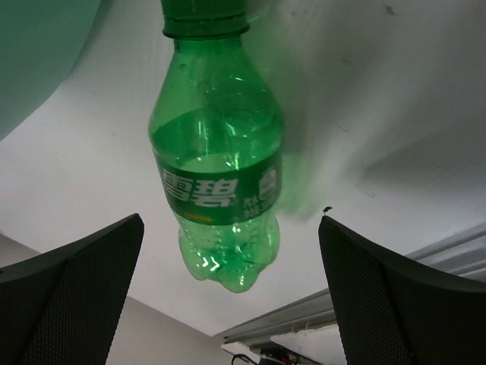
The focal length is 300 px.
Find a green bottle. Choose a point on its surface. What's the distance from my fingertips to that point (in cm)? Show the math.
Where the fingertips would meet: at (230, 220), depth: about 14.9 cm
Green bottle: at (216, 125), depth: about 11.3 cm
Forward = object depth - fingertip depth = 11.3 - 14.9 = -3.6 cm
Right of the fingertips: about -0.4 cm
Down from the fingertips: about -4.0 cm
Distance = sqrt(forward^2 + right^2 + down^2) = sqrt((-3.6)^2 + (-0.4)^2 + (-4.0)^2) = 5.4 cm
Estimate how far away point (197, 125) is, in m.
0.11
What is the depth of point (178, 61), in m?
0.11
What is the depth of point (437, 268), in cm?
20.0
